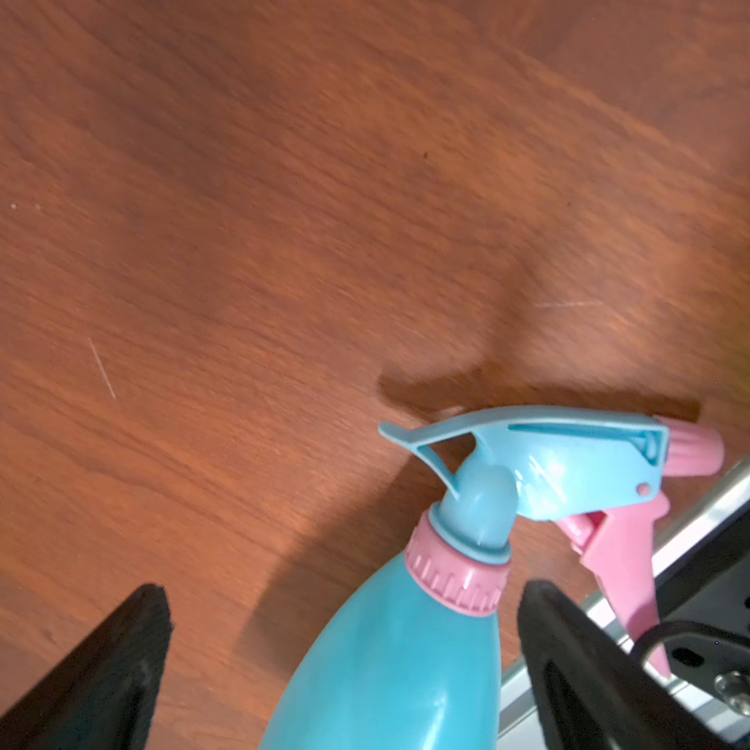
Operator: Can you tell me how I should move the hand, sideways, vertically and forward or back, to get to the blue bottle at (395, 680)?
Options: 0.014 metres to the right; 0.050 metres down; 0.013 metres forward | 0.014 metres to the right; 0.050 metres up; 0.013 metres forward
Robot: 0.014 metres to the right; 0.050 metres down; 0.013 metres forward
